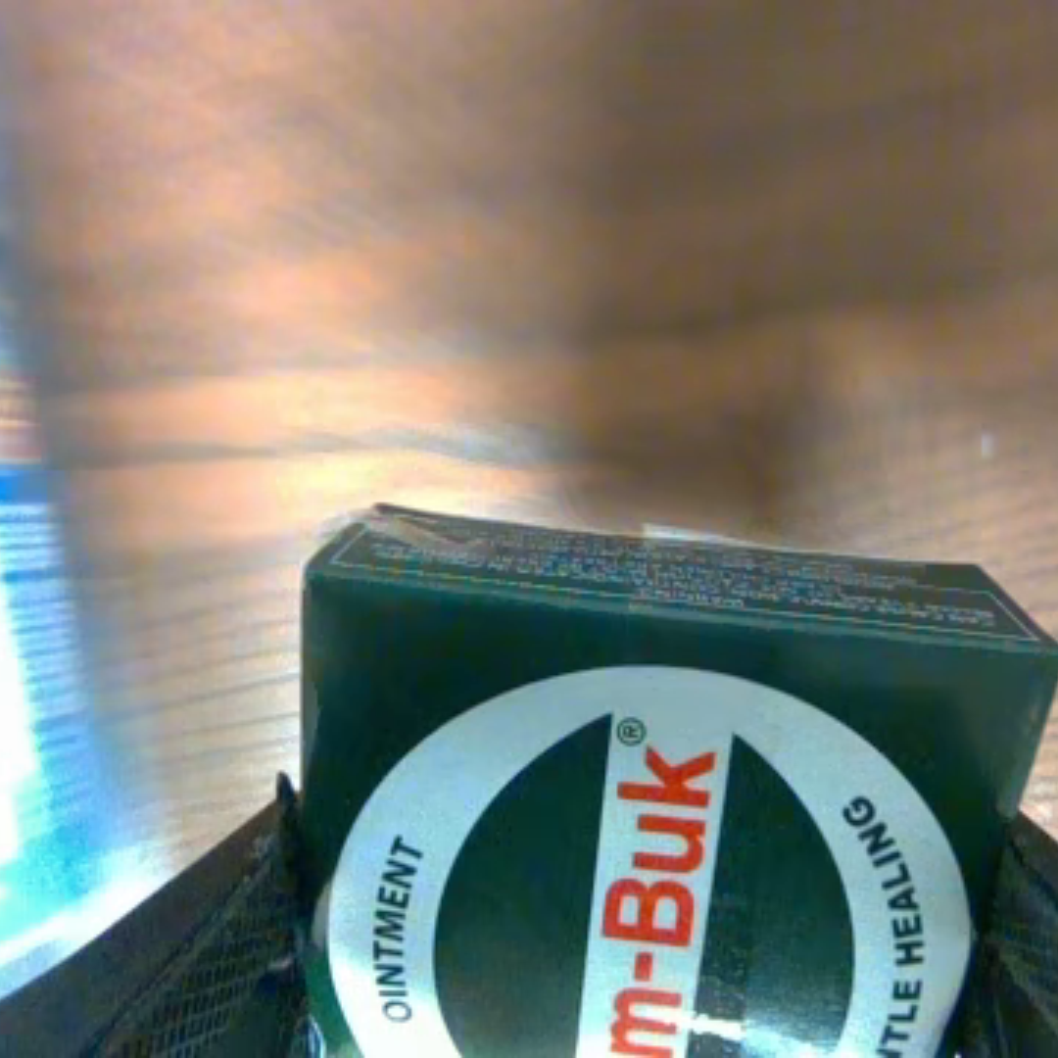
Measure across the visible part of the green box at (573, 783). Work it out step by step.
Physical span: about 5.6 cm
Edge pixels: (304, 783), (1024, 783)
Span in the image = 1024 - 304 = 720 px
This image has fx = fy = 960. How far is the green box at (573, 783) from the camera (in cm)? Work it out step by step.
Distance = focal length * physical span / span in the image = 960 * 5.6 / 720 = 7.5 cm
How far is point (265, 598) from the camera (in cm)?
17.7
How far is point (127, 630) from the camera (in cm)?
17.9
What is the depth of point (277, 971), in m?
0.074
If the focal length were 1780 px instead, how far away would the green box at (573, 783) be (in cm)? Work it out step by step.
Distance = focal length * physical span / span in the image = 1780 * 5.6 / 720 = 13.8 cm
